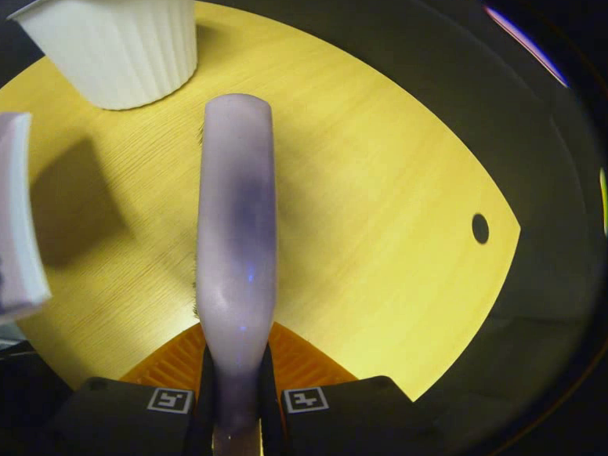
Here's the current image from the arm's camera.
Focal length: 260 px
Estimate, in the real 3D scene, the distance from the spot at (244,403) to the spot at (311,350). Roughly is fine. 4 centimetres.
Estimate, in the real 3D scene, the distance from the broom at (237,251) to the spot at (250,376). Roughly is fine. 6 centimetres.
Estimate, in the real 3D scene, the distance from the spot at (428,245) to the spot at (150,369). Roughly is fine. 34 centimetres.
Estimate, in the real 3D scene, the distance from the spot at (427,305) to the spot at (193,382). Roughly is fine. 32 centimetres.
For this image, determine the depth of the broom at (237,251). Roughly is fine. 9 centimetres.
Figure out the depth difference between the spot at (428,245) and the closer spot at (150,369)
Roughly is fine. 24 centimetres.
From this vantage point, how far off is the spot at (250,376)? Roughly is fine. 9 centimetres.
For this photo, is the spot at (311,350) or the spot at (427,305) closer to the camera? The spot at (311,350).
